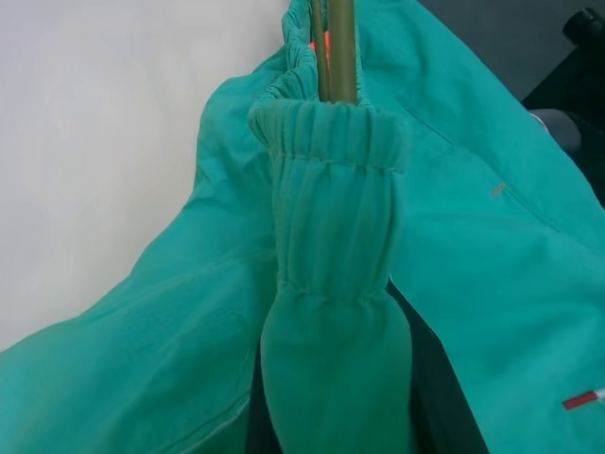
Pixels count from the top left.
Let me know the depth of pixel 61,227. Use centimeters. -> 20.0 cm, roughly.
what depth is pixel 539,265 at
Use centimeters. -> Around 13.1 cm.
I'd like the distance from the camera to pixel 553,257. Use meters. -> The depth is 0.132 m.
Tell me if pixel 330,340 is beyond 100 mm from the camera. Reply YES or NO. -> NO.
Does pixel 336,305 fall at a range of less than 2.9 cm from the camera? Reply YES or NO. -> NO.
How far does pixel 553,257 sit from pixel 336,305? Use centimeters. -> That's roughly 11.0 cm.
